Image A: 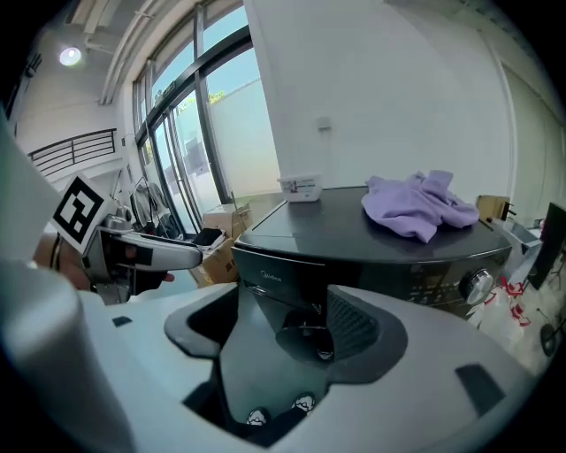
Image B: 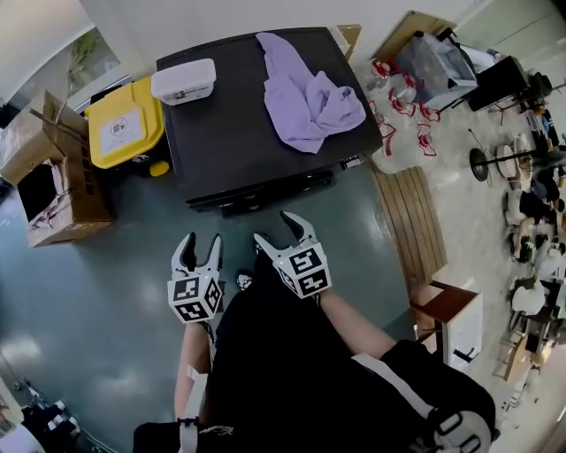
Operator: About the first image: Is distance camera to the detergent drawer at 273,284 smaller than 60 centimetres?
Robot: Yes.
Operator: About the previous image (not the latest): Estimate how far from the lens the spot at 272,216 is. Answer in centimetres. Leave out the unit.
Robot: 39
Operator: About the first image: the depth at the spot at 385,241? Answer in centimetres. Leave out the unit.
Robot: 18
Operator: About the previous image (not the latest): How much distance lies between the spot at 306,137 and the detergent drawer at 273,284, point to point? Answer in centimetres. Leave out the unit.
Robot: 93
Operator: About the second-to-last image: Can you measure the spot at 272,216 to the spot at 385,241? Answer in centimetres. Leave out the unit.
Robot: 29
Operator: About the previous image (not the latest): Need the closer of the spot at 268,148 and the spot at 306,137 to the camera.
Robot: spot at 306,137
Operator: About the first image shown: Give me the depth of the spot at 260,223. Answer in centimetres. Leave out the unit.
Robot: 35
